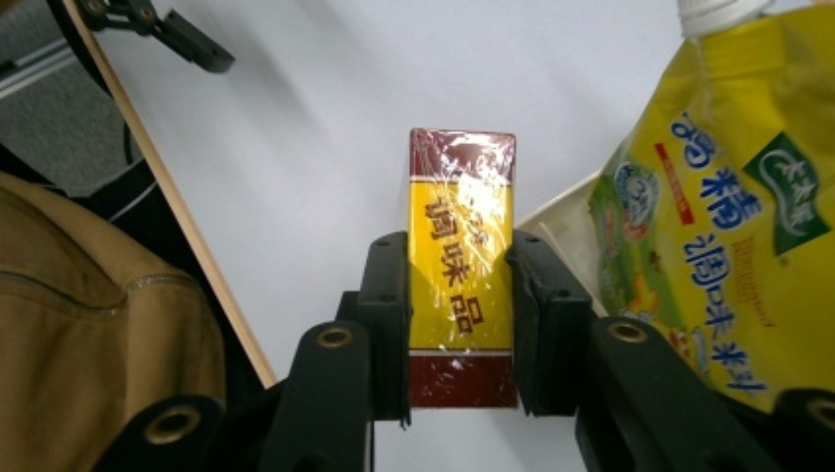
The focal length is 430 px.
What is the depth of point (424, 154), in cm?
10.5
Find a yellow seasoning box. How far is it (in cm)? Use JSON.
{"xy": [461, 162], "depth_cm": 10.6}
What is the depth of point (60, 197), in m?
0.36
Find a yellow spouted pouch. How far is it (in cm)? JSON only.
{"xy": [713, 195], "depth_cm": 15.6}
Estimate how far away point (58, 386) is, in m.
0.28
